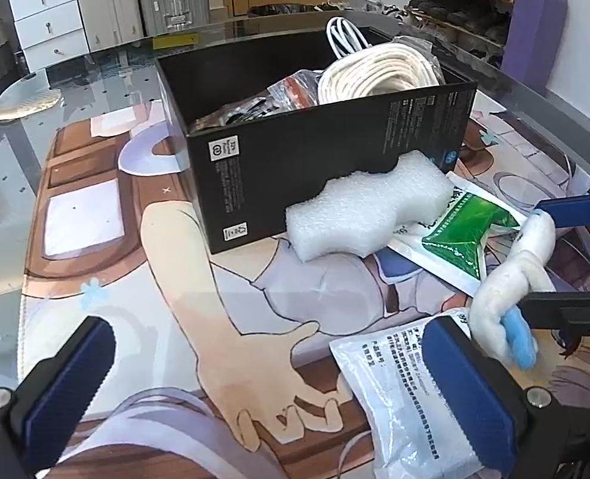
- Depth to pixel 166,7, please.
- 146.2 cm
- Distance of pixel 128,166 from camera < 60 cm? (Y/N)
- Y
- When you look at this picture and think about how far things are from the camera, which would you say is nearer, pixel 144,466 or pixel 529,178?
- pixel 144,466
